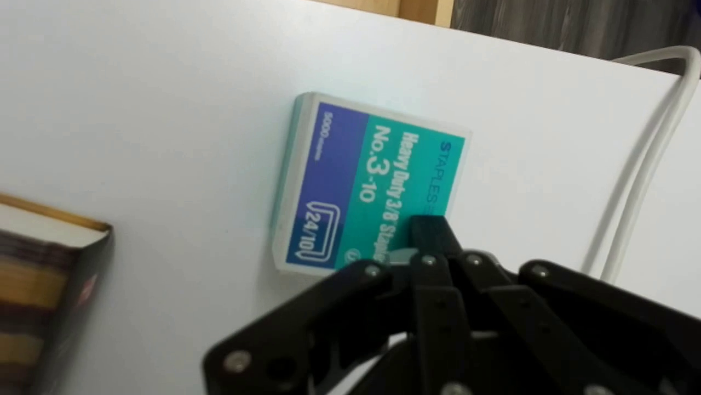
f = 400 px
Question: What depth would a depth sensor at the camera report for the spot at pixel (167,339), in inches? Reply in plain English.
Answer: The depth is 8.3 inches.

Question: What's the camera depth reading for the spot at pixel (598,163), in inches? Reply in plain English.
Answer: I'd estimate 10.4 inches.

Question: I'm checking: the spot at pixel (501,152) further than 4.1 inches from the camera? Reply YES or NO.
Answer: YES

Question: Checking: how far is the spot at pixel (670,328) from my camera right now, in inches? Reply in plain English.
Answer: It's roughly 3.8 inches from the lens.

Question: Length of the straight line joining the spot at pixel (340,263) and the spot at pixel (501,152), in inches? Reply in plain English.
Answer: Straight line: 5.2 inches.

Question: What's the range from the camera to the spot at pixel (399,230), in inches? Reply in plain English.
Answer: 6.7 inches, roughly.

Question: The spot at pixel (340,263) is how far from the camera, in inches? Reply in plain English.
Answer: Roughly 6.6 inches.

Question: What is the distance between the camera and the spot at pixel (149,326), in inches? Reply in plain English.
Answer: It's about 8.2 inches away.

